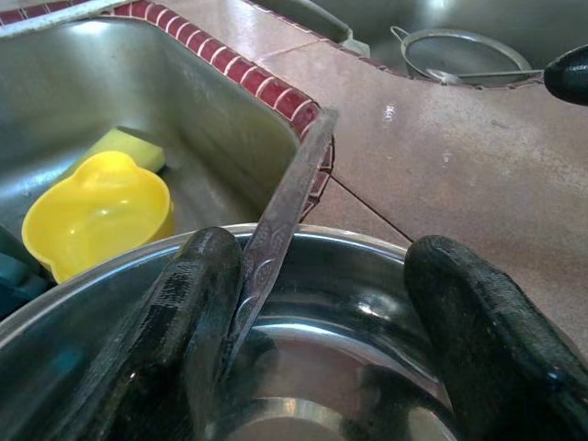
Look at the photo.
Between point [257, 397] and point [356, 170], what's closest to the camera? Point [257, 397].
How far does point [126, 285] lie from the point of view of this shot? Around 10.7 cm.
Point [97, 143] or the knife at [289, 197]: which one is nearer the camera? The knife at [289, 197].
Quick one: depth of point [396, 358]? Around 11.4 cm.
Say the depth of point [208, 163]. Around 37.3 cm.
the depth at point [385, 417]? Around 10.6 cm.
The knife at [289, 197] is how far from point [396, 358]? Around 6.1 cm.
